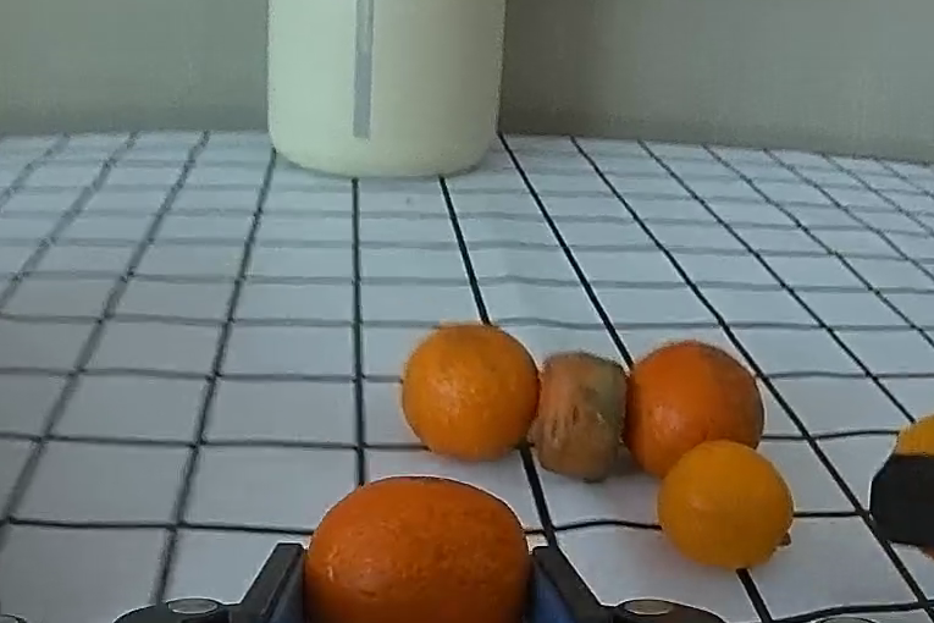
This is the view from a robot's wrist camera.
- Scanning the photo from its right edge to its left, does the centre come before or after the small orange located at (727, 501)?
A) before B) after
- B
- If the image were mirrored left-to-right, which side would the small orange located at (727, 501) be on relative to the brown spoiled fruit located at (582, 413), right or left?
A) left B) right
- A
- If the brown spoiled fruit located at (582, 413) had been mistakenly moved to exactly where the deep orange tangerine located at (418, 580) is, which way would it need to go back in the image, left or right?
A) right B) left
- A
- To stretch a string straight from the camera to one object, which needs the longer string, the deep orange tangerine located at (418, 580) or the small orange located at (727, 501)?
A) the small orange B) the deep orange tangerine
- A
